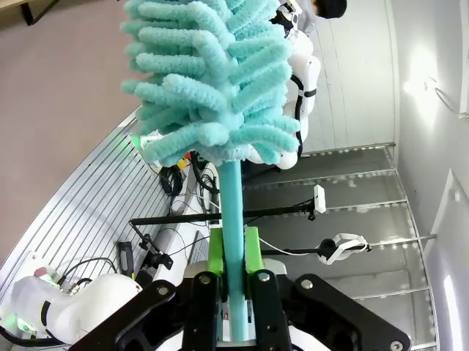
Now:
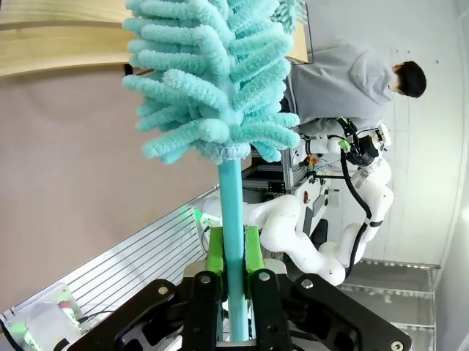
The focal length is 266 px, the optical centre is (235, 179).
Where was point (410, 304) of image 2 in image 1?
[375, 184]
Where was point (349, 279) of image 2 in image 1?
[309, 171]
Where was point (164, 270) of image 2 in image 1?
[121, 205]
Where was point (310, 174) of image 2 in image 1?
hidden
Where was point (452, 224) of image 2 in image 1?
[396, 100]
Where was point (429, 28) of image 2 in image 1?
out of view
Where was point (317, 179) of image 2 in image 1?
hidden
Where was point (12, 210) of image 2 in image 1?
out of view
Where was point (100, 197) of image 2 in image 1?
[33, 148]
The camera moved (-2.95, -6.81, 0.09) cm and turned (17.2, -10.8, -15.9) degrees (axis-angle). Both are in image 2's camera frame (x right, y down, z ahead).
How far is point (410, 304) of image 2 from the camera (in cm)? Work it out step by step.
Same point in image 1: (375, 184)
Lens distortion: too large to triangulate
Estimated depth ≈ 272.0 cm
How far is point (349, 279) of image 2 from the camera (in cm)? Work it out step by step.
Same point in image 1: (309, 171)
Lens distortion: too large to triangulate
Estimated depth ≈ 344.4 cm
